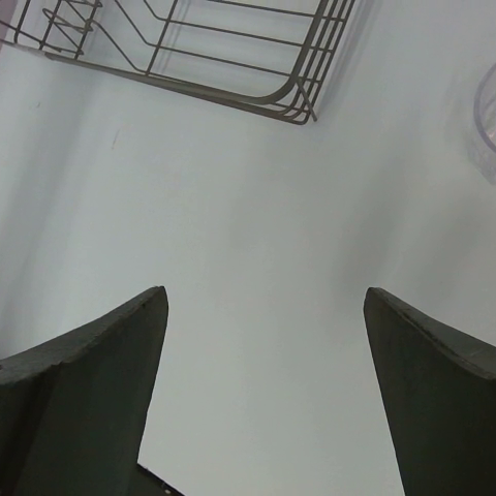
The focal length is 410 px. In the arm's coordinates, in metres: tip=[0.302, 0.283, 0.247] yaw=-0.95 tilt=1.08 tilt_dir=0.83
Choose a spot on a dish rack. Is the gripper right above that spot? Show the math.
Dish rack: pixel (253, 56)
Spot straight below the gripper: (359, 306)
Error right in the image ~ -0.094 m
Error up in the image ~ 0.255 m
Image right, in the arm's axes = (cos(yaw), sin(yaw)) = (cos(-0.95), sin(-0.95)) = (0.582, -0.813)
Image up, in the arm's axes = (-sin(yaw), cos(yaw)) = (0.813, 0.582)
Move = error right * image right + error up * image up = -0.094 * (0.582, -0.813) + 0.255 * (0.813, 0.582) = (0.153, 0.225) m
Target = tip + move = (0.302, 0.283) + (0.153, 0.225) = (0.455, 0.508) m
Distance to move = sqrt(0.153**2 + 0.225**2) = 0.272 m
Lined up (within 0.02 m)? 0.272 >= 0.02, so no
